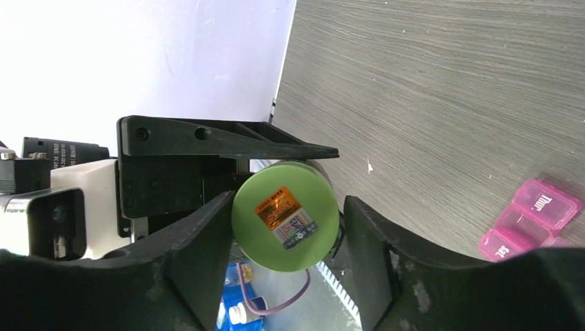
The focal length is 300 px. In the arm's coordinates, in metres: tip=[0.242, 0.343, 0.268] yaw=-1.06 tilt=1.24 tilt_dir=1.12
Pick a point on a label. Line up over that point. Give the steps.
Label: at (287, 220)
Where the gripper would land: (520, 186)
Error right in the image ≈ 0.013 m, ignoring height (the point only appears left of the landing spot because of the viewpoint)
Error up in the image ≈ -0.007 m
Image right, in the arm's axes = (cos(yaw), sin(yaw)) = (cos(-1.06), sin(-1.06)) = (0.489, -0.872)
Image up, in the arm's axes = (-sin(yaw), cos(yaw)) = (0.872, 0.489)
Move = error right · image right + error up · image up = 0.013 · (0.489, -0.872) + (-0.007) · (0.872, 0.489) = (0.000, -0.015) m
Target = tip + move = (0.242, 0.343) + (0.000, -0.015) = (0.242, 0.328) m
Length of the move = √(0.000² + (-0.015)²) = 0.015 m
Lined up already (within 0.02 m)? 0.015 < 0.02, so yes
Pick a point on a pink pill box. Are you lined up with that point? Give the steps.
Pink pill box: at (543, 208)
Where the gripper would land: (520, 186)
Error right in the image ≈ 0.024 m
Error up in the image ≈ -0.017 m
Image right, in the arm's axes = (cos(yaw), sin(yaw)) = (cos(-1.06), sin(-1.06)) = (0.489, -0.872)
Image up, in the arm's axes = (-sin(yaw), cos(yaw)) = (0.872, 0.489)
Move = error right · image right + error up · image up = 0.024 · (0.489, -0.872) + (-0.017) · (0.872, 0.489) = (-0.003, -0.029) m
Target = tip + move = (0.242, 0.343) + (-0.003, -0.029) = (0.239, 0.314) m
Length of the move = √((-0.003)² + (-0.029)²) = 0.029 m
Lined up (within 0.02 m)? 0.029 ≥ 0.02, so no
